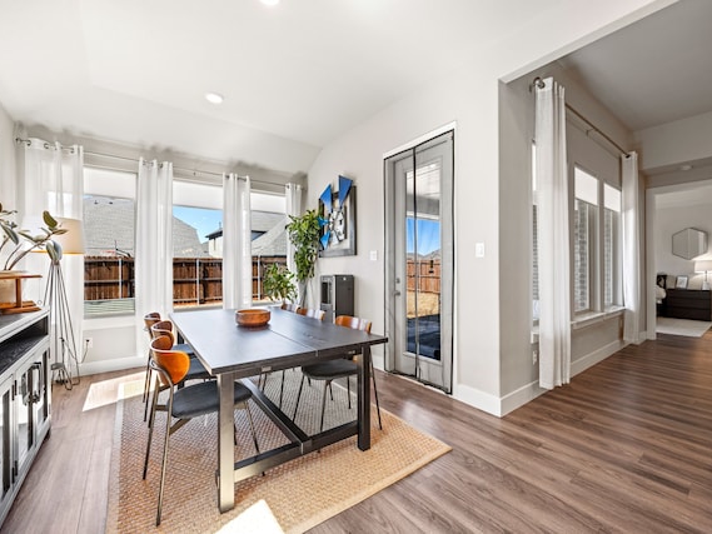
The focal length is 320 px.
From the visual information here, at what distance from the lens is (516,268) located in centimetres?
275

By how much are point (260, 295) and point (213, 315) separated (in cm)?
193

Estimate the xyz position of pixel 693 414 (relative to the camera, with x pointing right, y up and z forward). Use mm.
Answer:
(2669, -1167, 2591)

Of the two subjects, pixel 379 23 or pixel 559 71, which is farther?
pixel 559 71

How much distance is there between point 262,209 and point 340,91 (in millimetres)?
2208

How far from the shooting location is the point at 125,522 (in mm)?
1473

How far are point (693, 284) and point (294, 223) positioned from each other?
29.2ft

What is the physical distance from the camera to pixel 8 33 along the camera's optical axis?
2255mm

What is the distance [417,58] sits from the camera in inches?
110

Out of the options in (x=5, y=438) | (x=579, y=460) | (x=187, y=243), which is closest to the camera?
(x=5, y=438)

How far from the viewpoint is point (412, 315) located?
346cm

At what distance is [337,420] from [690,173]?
20.2ft

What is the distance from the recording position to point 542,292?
9.28ft

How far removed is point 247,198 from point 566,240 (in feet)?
12.5

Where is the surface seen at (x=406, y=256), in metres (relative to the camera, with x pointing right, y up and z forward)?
(0.54, 0.11, 3.53)

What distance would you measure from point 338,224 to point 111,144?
2802 millimetres

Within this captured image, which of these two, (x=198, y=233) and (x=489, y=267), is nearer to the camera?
(x=489, y=267)

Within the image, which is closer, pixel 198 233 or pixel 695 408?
pixel 695 408

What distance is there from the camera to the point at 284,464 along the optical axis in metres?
1.92

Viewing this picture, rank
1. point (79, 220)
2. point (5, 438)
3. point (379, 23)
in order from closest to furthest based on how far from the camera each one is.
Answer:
point (5, 438), point (379, 23), point (79, 220)

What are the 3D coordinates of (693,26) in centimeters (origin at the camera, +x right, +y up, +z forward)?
(273, 194, 265)

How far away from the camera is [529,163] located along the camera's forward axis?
2.89 m

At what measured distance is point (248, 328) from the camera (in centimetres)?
241
